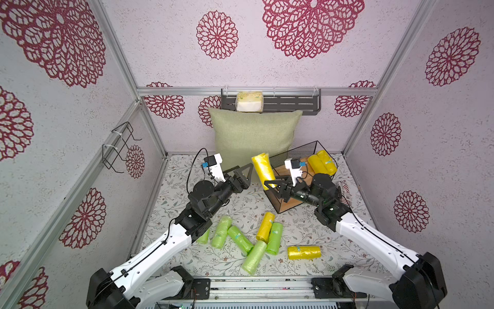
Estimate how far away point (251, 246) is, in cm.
82.6
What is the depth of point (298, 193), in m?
0.639
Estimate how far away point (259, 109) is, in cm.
91.7
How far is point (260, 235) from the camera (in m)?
0.861
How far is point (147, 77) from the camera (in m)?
0.907
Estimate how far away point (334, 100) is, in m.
1.007
